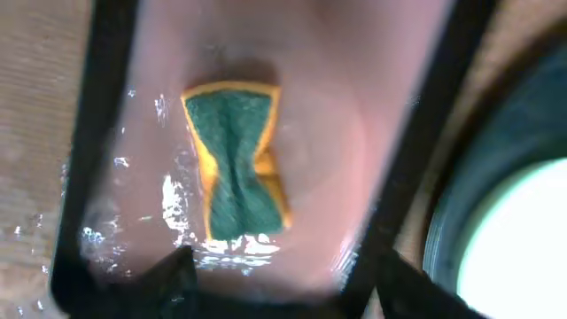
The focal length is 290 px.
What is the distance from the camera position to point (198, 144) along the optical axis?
0.522ft

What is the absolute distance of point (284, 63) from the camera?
0.562ft

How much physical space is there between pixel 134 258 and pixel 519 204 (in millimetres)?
293

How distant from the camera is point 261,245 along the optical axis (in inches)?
8.02

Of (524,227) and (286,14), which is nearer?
(286,14)

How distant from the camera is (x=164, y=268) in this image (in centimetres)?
7.5

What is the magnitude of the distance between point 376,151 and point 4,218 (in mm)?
239

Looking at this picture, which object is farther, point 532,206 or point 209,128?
point 532,206

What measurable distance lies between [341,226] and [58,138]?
189 millimetres

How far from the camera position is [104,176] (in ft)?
0.559

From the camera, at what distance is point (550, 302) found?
10.51 inches

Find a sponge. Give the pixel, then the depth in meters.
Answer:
(236,159), 0.158 meters

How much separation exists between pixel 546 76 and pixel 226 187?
0.234 metres

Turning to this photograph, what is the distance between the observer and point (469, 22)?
0.559ft

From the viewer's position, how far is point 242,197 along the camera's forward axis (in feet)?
0.540

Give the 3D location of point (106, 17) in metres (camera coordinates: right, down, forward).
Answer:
(-0.085, -0.068, 0.135)

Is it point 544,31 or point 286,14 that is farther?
point 544,31

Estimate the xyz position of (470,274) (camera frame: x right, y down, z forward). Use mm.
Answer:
(155, 96, 240)
